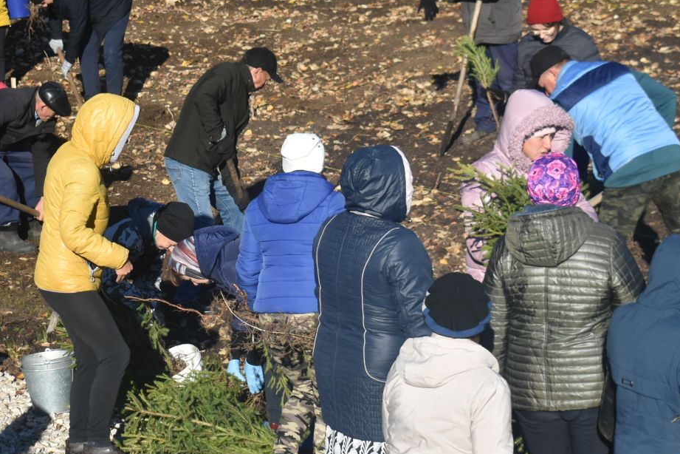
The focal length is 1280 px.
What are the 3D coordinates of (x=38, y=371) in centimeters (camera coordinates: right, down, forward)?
(-161, 77, 675)

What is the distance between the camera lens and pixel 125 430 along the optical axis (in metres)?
6.41

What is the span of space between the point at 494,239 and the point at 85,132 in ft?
6.21

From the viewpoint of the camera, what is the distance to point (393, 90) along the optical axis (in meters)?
11.8

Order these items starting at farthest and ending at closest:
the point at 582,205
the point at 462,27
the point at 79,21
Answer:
the point at 462,27 → the point at 79,21 → the point at 582,205

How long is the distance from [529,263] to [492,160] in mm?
1429

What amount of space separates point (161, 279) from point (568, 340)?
3497mm

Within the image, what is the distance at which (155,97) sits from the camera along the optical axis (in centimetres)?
1209

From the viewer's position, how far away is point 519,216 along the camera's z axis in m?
4.74

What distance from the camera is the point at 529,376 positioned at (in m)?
4.82

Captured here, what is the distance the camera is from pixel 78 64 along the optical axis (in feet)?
37.8

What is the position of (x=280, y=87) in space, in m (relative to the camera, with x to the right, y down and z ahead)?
(-0.57, -1.31, 12.15)

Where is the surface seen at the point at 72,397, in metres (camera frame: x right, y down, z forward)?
(-1.29, 0.83, 6.12)

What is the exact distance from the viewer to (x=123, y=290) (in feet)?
24.7

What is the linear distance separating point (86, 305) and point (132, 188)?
14.8ft

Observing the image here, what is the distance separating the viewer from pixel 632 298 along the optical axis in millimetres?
4718

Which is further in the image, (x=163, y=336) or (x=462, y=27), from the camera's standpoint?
(x=462, y=27)

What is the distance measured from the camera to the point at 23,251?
9117 millimetres

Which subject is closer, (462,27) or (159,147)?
(159,147)

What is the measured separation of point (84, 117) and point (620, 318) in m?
2.54

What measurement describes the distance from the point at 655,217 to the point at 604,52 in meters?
3.29

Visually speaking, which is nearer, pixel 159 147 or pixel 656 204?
pixel 656 204

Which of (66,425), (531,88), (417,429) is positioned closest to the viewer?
(417,429)
